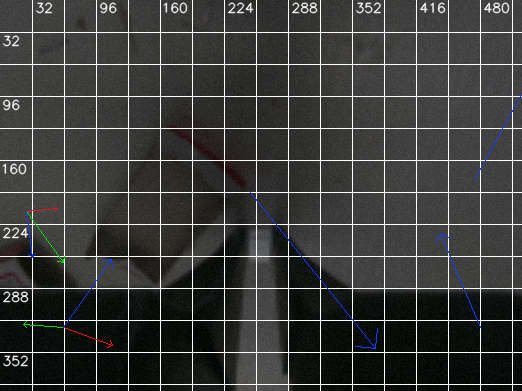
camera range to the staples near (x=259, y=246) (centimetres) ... 15.4
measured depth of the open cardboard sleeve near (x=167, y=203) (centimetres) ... 14.4
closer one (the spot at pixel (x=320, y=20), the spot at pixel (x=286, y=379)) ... spot at pixel (x=286, y=379)
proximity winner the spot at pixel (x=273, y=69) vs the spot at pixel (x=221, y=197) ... spot at pixel (x=273, y=69)
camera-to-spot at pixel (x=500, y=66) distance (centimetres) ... 11.1
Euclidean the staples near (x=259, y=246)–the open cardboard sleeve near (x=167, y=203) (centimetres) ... 4.8
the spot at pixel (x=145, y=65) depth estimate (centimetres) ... 11.6
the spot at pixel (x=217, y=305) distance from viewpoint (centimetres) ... 6.7
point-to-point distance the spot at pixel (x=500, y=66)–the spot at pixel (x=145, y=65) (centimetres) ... 12.7
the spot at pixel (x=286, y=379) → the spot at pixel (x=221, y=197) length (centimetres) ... 7.6
